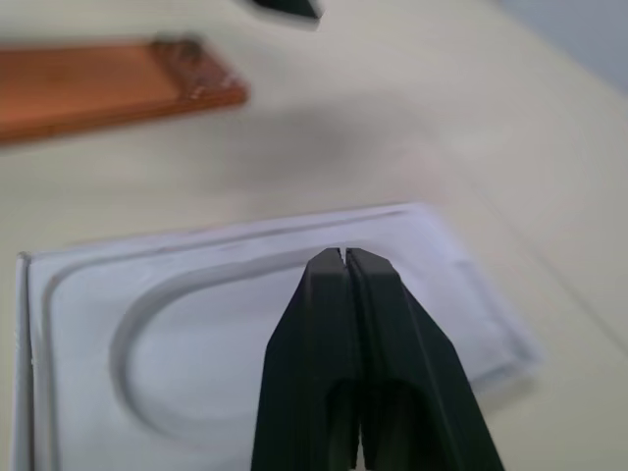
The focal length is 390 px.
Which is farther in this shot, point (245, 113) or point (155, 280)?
point (245, 113)

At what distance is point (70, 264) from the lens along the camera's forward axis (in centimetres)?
14.3

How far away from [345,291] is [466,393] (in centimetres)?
2.5

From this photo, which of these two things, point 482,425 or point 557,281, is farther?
point 557,281

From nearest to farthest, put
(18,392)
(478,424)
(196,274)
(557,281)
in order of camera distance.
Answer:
1. (478,424)
2. (18,392)
3. (196,274)
4. (557,281)

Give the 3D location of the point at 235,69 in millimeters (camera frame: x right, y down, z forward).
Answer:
(-56, -127, 294)

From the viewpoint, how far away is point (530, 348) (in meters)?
0.181

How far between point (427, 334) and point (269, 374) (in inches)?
1.06

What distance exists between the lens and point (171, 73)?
25.5 centimetres

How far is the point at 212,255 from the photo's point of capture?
0.538 ft

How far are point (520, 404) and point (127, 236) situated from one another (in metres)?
0.180

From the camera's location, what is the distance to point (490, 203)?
0.258m

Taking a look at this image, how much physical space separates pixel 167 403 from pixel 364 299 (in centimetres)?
8.5

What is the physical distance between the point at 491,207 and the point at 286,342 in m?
0.231

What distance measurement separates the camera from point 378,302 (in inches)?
2.67

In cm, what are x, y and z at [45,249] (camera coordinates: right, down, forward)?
(-10.2, 0.6, 14.8)

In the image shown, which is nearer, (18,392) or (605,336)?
(18,392)

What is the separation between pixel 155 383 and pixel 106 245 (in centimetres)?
6.2

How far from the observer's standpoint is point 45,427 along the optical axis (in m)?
0.108

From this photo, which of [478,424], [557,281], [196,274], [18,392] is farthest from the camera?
[557,281]

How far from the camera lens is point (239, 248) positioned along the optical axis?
17.1 cm

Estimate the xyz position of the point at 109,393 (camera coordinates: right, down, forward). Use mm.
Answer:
(-61, 49, 118)

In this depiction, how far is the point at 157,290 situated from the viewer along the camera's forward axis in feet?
0.475
